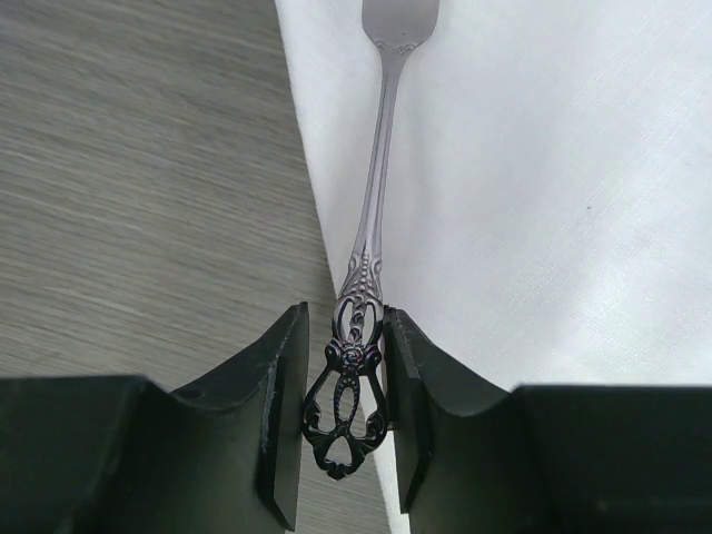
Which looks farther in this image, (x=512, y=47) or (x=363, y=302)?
(x=512, y=47)

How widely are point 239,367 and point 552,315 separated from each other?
13.5cm

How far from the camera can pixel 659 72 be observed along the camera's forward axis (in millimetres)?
159

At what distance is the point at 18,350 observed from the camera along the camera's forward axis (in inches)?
7.62

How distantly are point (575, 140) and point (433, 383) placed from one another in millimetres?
128

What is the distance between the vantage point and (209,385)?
77 millimetres

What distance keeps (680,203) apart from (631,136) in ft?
0.107

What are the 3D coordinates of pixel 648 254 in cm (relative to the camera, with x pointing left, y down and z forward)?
(-11.4, -0.5, 17.0)

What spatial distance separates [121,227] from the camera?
18.1cm

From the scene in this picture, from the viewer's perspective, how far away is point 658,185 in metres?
0.165

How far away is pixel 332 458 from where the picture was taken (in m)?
0.119

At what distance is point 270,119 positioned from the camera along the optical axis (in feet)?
0.559

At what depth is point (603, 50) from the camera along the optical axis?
158 millimetres

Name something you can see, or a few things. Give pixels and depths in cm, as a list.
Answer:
- silver fork (377, 201): 14.4 cm

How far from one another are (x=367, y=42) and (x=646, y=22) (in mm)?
101

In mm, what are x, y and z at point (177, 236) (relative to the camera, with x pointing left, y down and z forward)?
(75, -12, 180)

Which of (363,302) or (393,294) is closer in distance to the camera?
(363,302)
